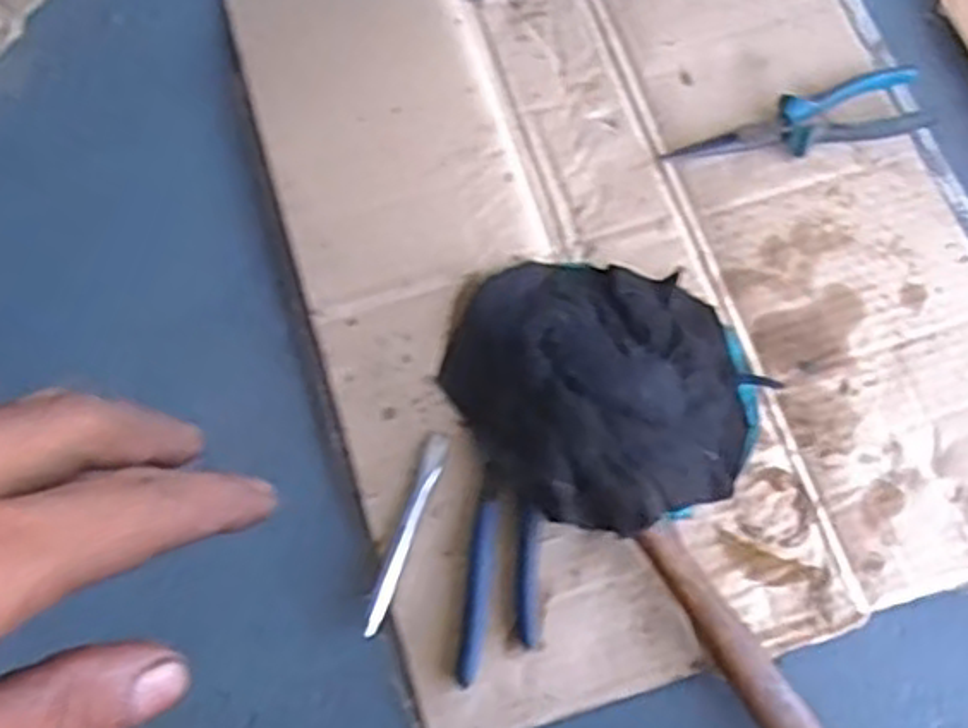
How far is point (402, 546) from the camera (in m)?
0.604
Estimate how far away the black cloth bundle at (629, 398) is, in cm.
62.6
